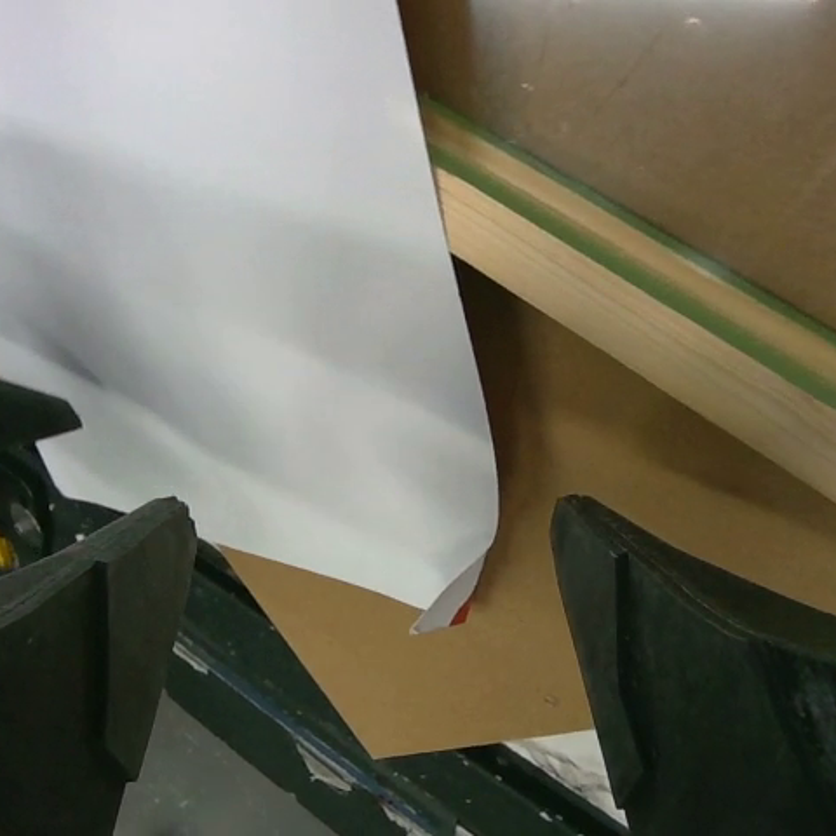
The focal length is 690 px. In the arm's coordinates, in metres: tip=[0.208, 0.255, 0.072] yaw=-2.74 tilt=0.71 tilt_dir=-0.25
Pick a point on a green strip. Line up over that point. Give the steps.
Green strip: at (497, 190)
Spot straight below the gripper: (461, 441)
Offset right in the picture ≈ 0.009 m
Offset up in the picture ≈ 0.064 m
Picture right, in the arm's axes = (cos(yaw), sin(yaw)) = (cos(-2.74), sin(-2.74)) = (-0.920, -0.391)
Picture up, in the arm's axes = (-sin(yaw), cos(yaw)) = (0.391, -0.920)
Move = offset right · picture right + offset up · picture up = 0.009 · (-0.920, -0.391) + 0.064 · (0.391, -0.920) = (0.017, -0.062) m
New position = tip + move = (0.208, 0.255) + (0.017, -0.062) = (0.225, 0.193) m
Length of the move = √(0.017² + (-0.062)²) = 0.064 m
Already lined up (within 0.02 m)? 0.064 ≥ 0.02, so no
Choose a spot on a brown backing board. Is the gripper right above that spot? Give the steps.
Brown backing board: at (579, 425)
Spot straight below the gripper: (461, 441)
Offset right in the picture ≈ 0.026 m
Offset up in the picture ≈ 0.005 m
Picture right, in the arm's axes = (cos(yaw), sin(yaw)) = (cos(-2.74), sin(-2.74)) = (-0.920, -0.391)
Picture up, in the arm's axes = (-sin(yaw), cos(yaw)) = (0.391, -0.920)
Move = offset right · picture right + offset up · picture up = 0.026 · (-0.920, -0.391) + 0.005 · (0.391, -0.920) = (-0.022, -0.015) m
New position = tip + move = (0.208, 0.255) + (-0.022, -0.015) = (0.186, 0.240) m
Length of the move = √((-0.022)² + (-0.015)²) = 0.027 m
Lined up (within 0.02 m)? 0.027 ≥ 0.02, so no
